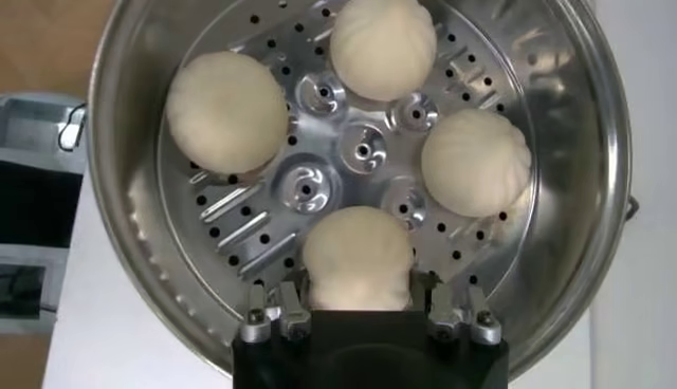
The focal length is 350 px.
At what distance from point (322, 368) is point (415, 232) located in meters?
0.151

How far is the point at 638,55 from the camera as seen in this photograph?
0.403 m

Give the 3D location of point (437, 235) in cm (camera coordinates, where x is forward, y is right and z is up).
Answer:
(26.1, 7.1, -3.0)

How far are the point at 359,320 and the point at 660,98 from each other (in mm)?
454

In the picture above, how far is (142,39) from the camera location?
182mm

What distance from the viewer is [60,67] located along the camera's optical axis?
973 mm

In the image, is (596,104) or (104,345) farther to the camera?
(104,345)

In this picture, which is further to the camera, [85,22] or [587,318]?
[85,22]

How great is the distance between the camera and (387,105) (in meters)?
0.248

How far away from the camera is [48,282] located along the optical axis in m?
0.741

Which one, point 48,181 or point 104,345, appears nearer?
point 104,345

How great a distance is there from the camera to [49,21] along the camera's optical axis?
0.984 m

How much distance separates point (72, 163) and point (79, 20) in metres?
0.501

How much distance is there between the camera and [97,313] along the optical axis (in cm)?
33.9

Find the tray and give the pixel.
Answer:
(308, 190)

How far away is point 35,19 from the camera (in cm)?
97.9

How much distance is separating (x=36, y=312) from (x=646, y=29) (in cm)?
115.3

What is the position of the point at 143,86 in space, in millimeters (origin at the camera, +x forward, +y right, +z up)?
(194, -112, 62)
